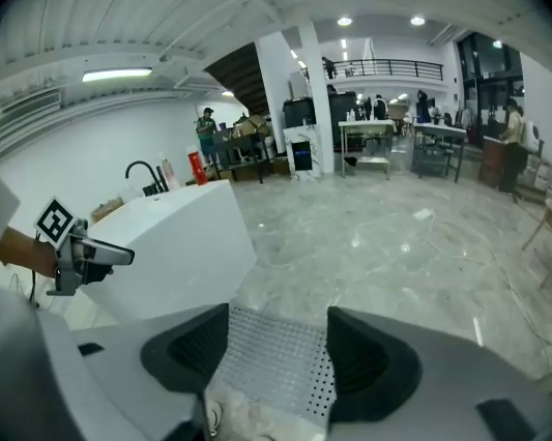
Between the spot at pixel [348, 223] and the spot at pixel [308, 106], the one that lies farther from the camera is the spot at pixel [308, 106].
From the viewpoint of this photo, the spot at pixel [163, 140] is 3.20m away.
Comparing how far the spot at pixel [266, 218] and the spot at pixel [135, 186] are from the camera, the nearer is the spot at pixel [266, 218].
